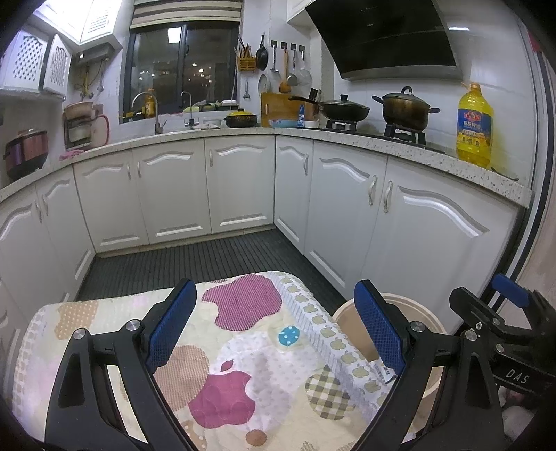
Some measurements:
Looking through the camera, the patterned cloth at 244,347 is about 9.9 in away.
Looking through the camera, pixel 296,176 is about 46.4 in away.
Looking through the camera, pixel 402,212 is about 22.8 in away.
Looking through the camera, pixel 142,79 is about 50.5 in away.
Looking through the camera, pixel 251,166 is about 53.7 in away.
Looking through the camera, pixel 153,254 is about 50.2 in away.
